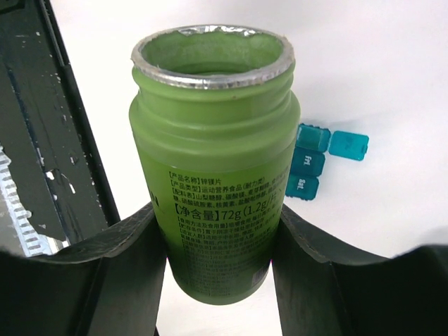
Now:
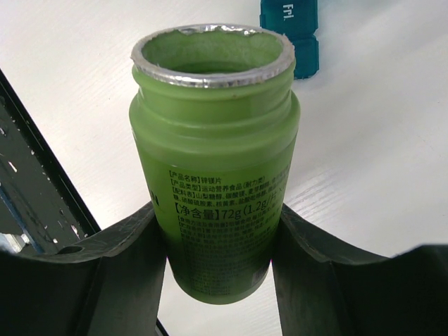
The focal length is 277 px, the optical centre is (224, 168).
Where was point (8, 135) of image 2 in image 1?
[77, 165]
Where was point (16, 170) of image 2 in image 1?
[74, 192]
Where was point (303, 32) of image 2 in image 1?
[312, 175]
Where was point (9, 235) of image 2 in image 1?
[52, 239]
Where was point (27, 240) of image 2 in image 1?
[67, 246]
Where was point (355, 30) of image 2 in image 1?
[340, 177]
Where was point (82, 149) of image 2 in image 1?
[135, 193]
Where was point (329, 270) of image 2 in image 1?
on the gripper
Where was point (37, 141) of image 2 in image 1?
[99, 176]
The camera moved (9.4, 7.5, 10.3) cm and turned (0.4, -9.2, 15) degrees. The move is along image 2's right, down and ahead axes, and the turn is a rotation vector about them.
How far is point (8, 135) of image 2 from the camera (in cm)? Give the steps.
Same point in image 1: (77, 165)
Lens distortion: small
With the camera's turn undone = (77, 165) rotated by (-0.4, 9.2, -15) degrees = (134, 197)
Parallax in x = 134 − 8 = 126 px
Pixels from centre = 134 − 224 = -90 px
Depth = (focal length × move right − pixels from centre × move ahead) / parallax = (277 × 9.4 − (-90) × 10.3) / 126 = (2603.8 − (-927)) / 126 = 3530.8 / 126 = 28.0 cm
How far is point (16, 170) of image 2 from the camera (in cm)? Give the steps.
Same point in image 1: (74, 192)
Lens distortion: small
With the camera's turn undone = (74, 192) rotated by (-0.4, 9.2, -15) degrees = (137, 222)
Parallax in x = 137 − 16 = 121 px
Pixels from centre = 137 − 224 = -87 px
Depth = (focal length × move right − pixels from centre × move ahead) / parallax = (277 × 9.4 − (-87) × 10.3) / 121 = (2603.8 − (-896.1)) / 121 = 3499.9 / 121 = 28.9 cm
